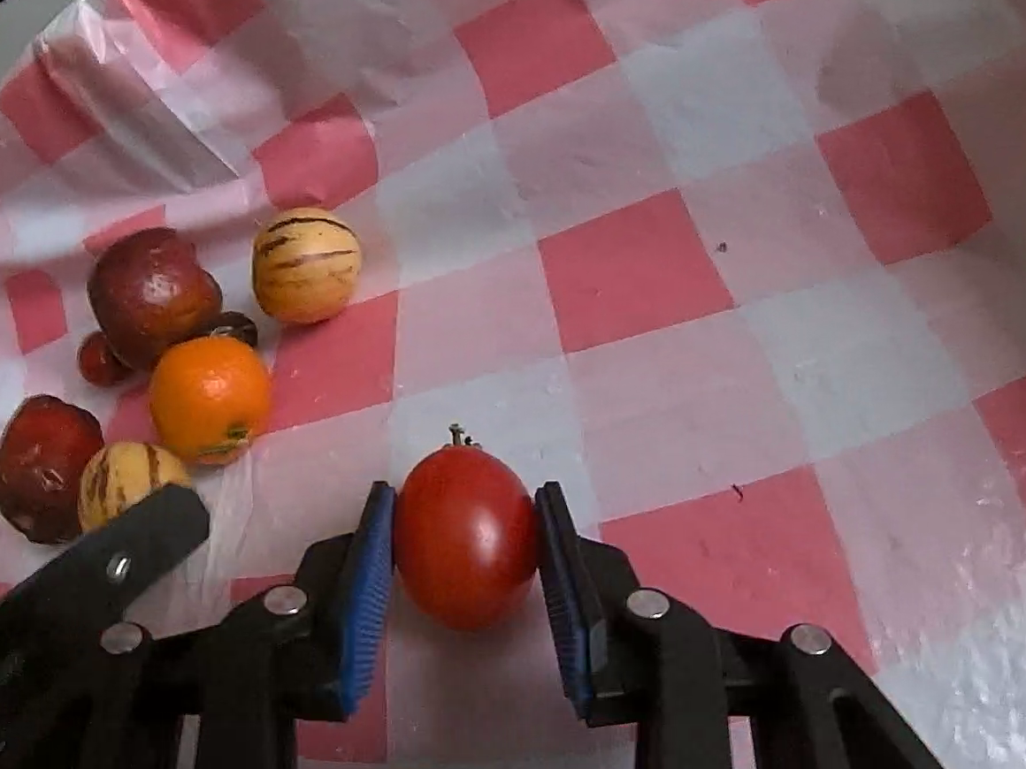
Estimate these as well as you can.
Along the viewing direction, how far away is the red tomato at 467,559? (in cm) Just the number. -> 10.3
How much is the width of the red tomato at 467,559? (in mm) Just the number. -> 35
